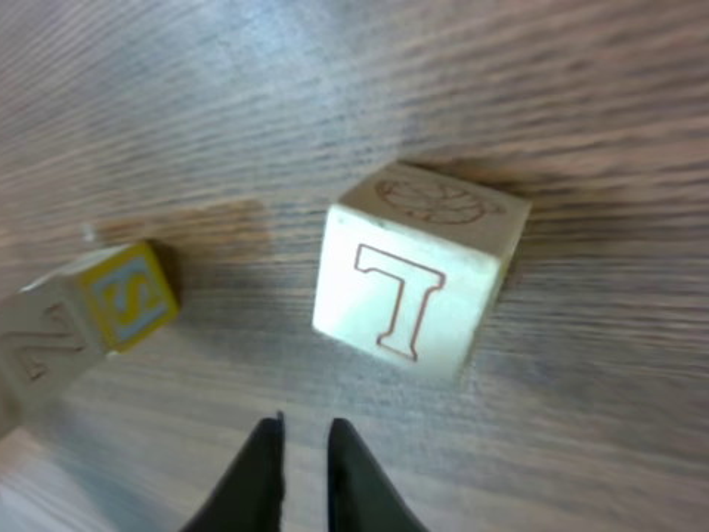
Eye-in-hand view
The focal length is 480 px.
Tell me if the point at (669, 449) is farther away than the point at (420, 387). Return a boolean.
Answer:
false
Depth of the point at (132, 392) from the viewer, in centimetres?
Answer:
21.6
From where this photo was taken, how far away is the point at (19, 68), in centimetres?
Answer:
15.3
